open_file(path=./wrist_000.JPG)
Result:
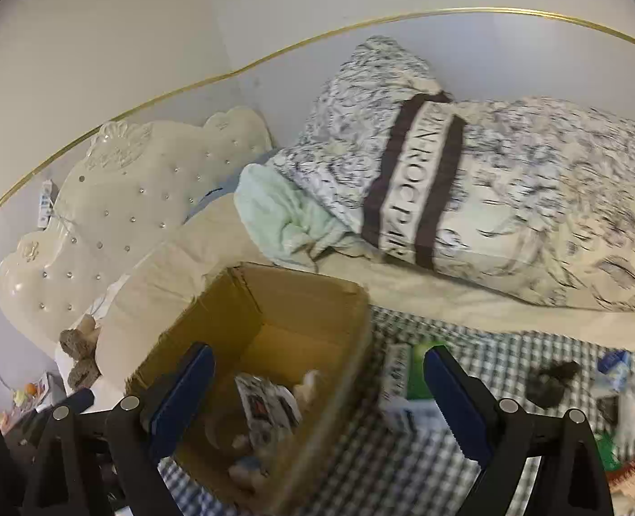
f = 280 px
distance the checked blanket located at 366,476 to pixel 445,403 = 10.6 inches
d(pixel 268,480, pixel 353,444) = 6.5 inches
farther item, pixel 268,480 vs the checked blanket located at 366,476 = the checked blanket located at 366,476
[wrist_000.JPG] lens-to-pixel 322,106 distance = 28.6 inches
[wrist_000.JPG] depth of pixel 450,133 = 15.7 inches
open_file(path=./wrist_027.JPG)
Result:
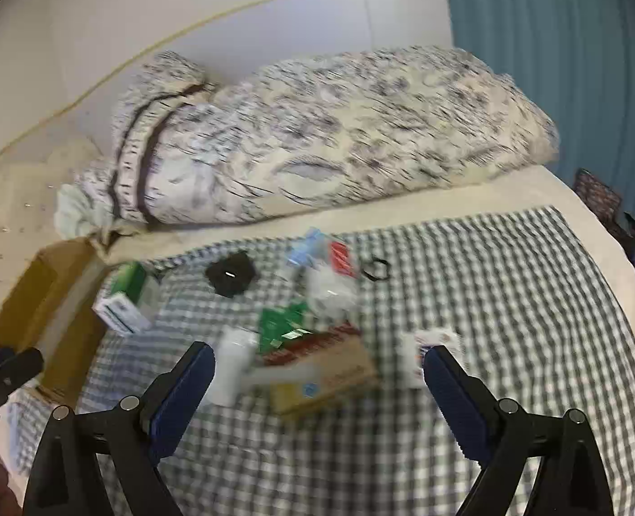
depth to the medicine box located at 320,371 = 10.0 inches
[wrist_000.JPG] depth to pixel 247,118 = 54.3 inches
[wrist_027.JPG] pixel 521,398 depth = 7.7 inches
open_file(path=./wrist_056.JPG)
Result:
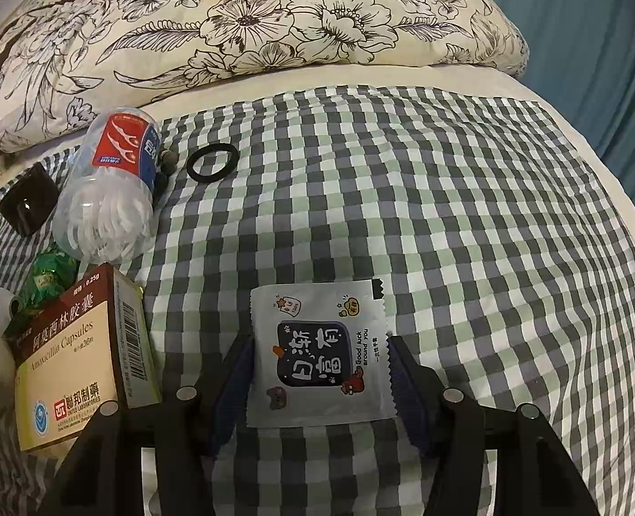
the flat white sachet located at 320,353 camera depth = 4.3 inches
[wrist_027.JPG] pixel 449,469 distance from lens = 6.8 inches
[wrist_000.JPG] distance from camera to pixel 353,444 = 11.7 inches
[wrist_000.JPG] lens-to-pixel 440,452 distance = 9.9 inches
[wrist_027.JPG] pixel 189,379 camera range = 3.4 inches
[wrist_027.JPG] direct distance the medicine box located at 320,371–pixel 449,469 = 6.3 inches
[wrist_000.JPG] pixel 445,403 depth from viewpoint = 3.4 inches
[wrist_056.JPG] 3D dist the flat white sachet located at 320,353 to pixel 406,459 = 2.2 inches
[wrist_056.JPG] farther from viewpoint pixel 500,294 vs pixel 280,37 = pixel 280,37
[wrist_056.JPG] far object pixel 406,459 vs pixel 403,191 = pixel 403,191
